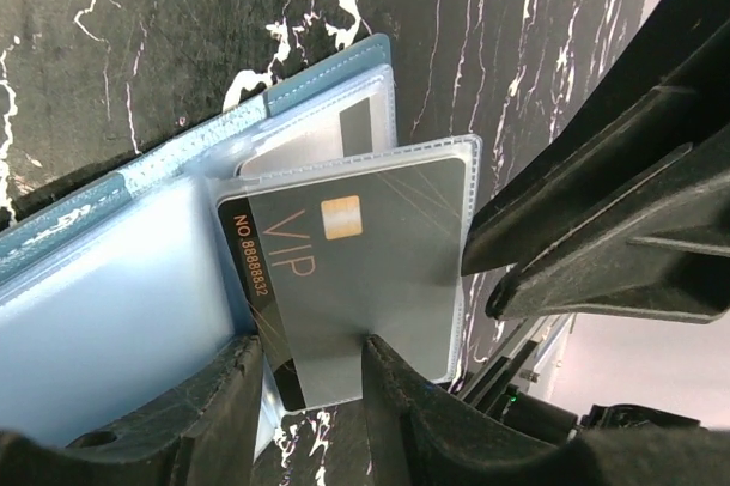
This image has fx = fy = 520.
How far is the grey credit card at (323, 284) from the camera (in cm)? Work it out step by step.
Physical size ≈ 5.6 cm
Opposite edges: (247, 300), (460, 258)
Size in pixels = √((460 - 247)² + (300 - 258)²) = 217 px
Depth = focal length × physical size / size in pixels = 520 × 5.6 / 217 = 13.4 cm
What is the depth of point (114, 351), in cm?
11.0
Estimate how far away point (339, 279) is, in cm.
13.5
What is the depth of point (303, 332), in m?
0.146
